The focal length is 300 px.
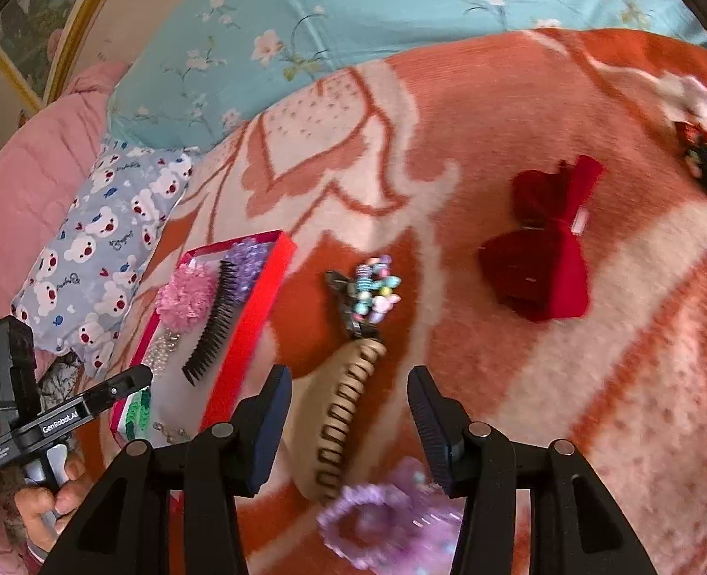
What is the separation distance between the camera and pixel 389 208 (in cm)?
29.7

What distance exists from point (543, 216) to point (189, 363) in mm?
340

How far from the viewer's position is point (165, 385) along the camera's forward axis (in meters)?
0.30

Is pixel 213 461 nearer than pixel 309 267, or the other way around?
pixel 213 461

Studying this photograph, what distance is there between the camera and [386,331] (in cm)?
22.3

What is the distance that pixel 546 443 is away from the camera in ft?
0.35

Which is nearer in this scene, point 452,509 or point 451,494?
point 451,494

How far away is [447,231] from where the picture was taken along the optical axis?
0.773 feet

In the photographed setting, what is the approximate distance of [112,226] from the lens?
0.45m

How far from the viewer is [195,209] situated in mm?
519

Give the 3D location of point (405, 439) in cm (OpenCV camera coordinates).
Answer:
(3.0, 8.6, 15.5)

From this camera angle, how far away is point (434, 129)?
302mm

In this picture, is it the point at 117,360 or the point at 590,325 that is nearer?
the point at 590,325

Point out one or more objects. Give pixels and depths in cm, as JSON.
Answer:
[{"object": "bear-print pillow", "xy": [108, 261], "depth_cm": 44.3}]

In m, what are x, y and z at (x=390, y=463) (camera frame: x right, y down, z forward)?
(0.022, 0.099, 0.150)

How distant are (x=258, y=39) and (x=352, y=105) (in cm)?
21.2

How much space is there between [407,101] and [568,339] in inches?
13.31

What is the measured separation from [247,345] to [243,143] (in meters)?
0.41
